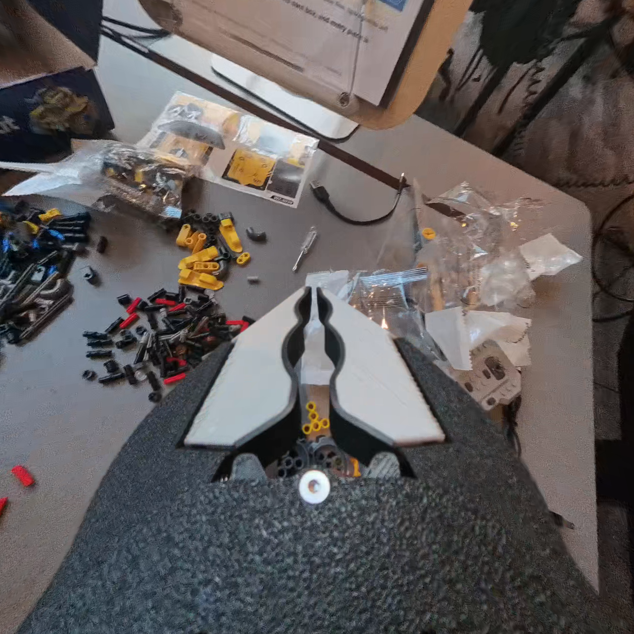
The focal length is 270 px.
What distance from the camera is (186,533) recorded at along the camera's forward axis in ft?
0.148

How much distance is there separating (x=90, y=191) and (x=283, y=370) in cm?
25.1

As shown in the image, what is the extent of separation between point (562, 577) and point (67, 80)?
0.423 m

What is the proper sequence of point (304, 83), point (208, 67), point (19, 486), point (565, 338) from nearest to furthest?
point (19, 486) → point (304, 83) → point (565, 338) → point (208, 67)

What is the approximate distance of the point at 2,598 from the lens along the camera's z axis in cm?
15.6

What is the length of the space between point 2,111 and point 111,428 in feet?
0.933

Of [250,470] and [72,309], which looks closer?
[250,470]

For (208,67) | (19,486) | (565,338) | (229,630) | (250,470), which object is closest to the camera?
(229,630)

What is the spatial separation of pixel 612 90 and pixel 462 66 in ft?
4.966

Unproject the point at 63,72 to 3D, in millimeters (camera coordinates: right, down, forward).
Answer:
(-227, -219, 239)

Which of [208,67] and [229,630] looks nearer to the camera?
[229,630]

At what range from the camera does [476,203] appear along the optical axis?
8.84 inches

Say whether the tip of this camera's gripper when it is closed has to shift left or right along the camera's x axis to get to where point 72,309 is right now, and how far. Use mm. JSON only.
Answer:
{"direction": "left", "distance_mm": 205}

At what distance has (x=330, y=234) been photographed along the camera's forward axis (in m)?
0.307

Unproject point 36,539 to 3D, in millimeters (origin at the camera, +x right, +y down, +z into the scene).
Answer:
(-177, 141, 169)

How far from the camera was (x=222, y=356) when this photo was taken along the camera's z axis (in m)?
0.089

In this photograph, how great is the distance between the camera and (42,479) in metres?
0.180

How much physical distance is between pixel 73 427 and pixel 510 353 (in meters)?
0.384

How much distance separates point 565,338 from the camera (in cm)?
31.6

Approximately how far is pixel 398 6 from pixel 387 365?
0.351 metres

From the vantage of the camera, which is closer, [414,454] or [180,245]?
[414,454]

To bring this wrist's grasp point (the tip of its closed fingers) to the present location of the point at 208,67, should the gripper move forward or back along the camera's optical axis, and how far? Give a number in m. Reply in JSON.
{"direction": "forward", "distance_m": 0.220}

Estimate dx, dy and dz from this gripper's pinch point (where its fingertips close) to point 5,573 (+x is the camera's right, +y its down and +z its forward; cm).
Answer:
(-18.7, 16.8, 0.8)

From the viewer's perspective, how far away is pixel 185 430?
0.066 metres

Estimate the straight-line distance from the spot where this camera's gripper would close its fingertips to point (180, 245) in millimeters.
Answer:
181

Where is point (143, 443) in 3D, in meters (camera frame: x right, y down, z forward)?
(-0.041, 0.030, 0.063)

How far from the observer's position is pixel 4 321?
20.8cm
